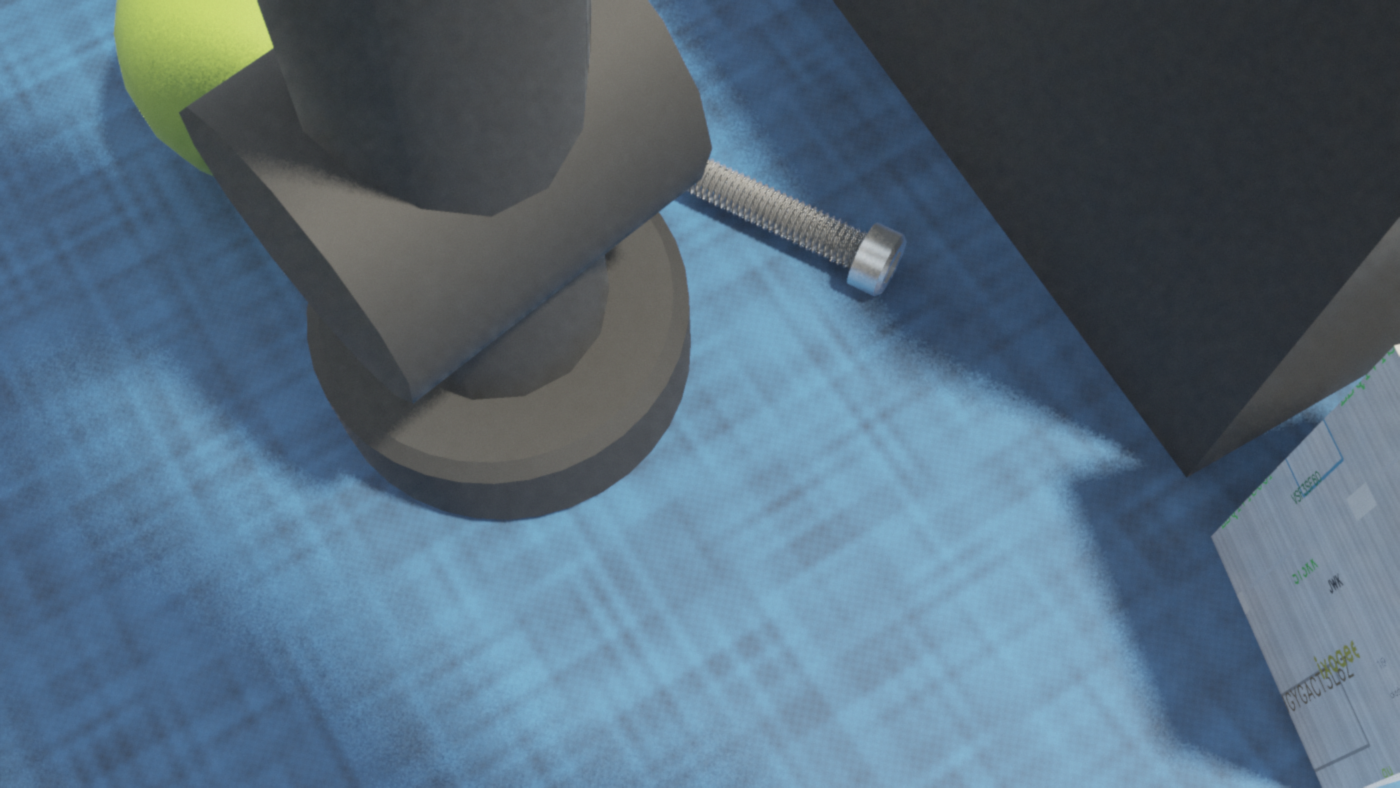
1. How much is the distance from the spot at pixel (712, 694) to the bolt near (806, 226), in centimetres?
~12.9 cm
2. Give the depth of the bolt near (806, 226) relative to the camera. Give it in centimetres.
~41.3 cm
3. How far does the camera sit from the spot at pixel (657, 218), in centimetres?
~39.3 cm
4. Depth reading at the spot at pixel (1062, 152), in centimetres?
~37.5 cm
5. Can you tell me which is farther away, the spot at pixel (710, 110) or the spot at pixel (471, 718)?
the spot at pixel (710, 110)
